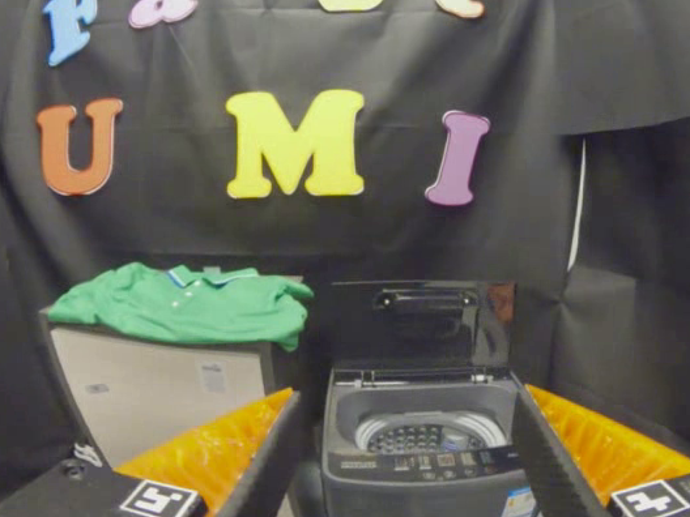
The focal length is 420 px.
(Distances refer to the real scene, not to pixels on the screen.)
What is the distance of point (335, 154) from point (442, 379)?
67.1 cm

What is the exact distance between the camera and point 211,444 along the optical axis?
0.363ft

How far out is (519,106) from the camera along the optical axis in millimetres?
1028

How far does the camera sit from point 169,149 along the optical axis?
1.030 m

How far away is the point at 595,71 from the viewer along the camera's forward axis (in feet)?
2.716

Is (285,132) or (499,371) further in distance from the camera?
(285,132)

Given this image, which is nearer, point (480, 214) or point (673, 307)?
point (673, 307)

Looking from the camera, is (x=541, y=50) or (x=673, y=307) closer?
(x=673, y=307)

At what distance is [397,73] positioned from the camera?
1001mm

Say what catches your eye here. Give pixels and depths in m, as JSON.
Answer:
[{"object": "green polo shirt", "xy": [182, 303], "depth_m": 0.592}, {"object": "small grey top-loading washing machine", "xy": [424, 501], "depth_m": 0.542}, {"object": "drum", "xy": [424, 434], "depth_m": 0.745}, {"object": "pale box", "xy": [162, 391], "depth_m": 0.560}]

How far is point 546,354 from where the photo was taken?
1.104m

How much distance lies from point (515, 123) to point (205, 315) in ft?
3.175

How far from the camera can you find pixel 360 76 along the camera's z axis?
100.4cm

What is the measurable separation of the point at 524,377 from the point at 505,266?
396 mm

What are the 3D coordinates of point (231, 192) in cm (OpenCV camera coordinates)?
(-29.9, -19.1, 106.0)

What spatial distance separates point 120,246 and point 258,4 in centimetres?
85.8

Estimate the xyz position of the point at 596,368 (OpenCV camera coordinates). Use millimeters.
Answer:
(642, 350, 926)

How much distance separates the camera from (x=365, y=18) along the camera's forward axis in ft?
3.173
